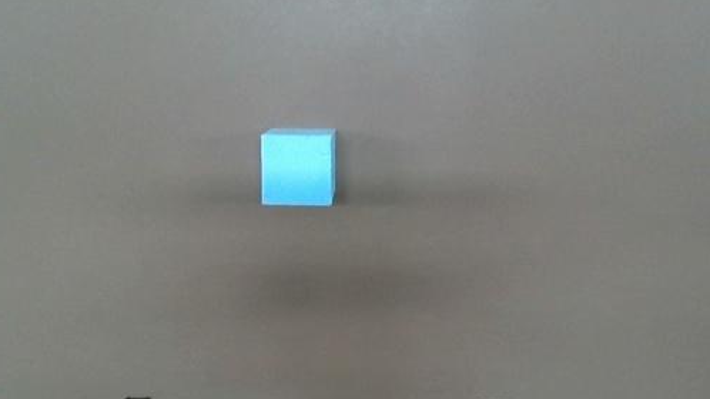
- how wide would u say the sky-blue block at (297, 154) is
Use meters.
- 0.061 metres
